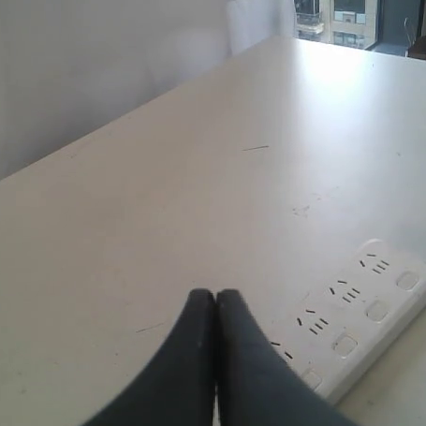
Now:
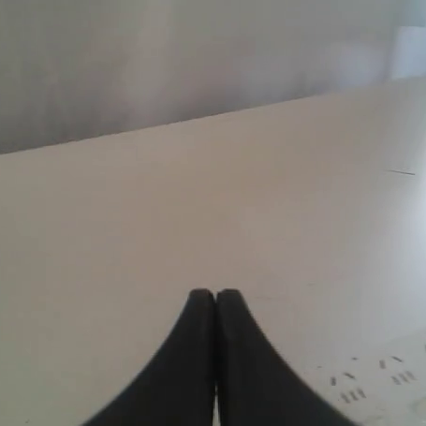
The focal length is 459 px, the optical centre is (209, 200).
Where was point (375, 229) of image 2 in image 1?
[245, 214]
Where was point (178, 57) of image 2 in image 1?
[9, 98]
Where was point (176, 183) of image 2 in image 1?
[45, 232]
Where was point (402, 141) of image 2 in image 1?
[252, 116]
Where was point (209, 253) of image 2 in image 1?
[93, 297]
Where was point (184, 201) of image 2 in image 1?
[58, 249]
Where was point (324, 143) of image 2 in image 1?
[183, 140]
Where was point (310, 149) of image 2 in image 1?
[171, 150]
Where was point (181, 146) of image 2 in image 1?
[42, 189]
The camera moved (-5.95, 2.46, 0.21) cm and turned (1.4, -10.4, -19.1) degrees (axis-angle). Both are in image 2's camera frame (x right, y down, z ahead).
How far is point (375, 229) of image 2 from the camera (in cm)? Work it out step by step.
Same point in image 1: (245, 214)
Lens distortion: small
With the camera's turn undone = (245, 214) rotated by (-1.4, 10.4, 19.1) degrees = (321, 251)
Shift in x = 321 - 375 = -54 px
Pixels from centre = 321 - 209 = 112 px
Depth = (focal length · move right - pixels from centre · move ahead) / shift = (459 · (-5.95) - 112 · 0.21) / (-54) = (-2731.05 - 23.52) / (-54) = -2754.57 / (-54) = 51.0 cm
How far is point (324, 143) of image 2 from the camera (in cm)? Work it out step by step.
Same point in image 1: (183, 140)
Lens distortion: small
With the camera's turn undone = (183, 140) rotated by (-1.4, 10.4, 19.1) degrees = (285, 159)
Shift in x = 285 - 324 = -39 px
Pixels from centre = 285 - 209 = 76 px
Depth = (focal length · move right - pixels from centre · move ahead) / shift = (459 · (-5.95) - 76 · 0.21) / (-39) = (-2731.05 - 15.96) / (-39) = -2747.01 / (-39) = 70.4 cm
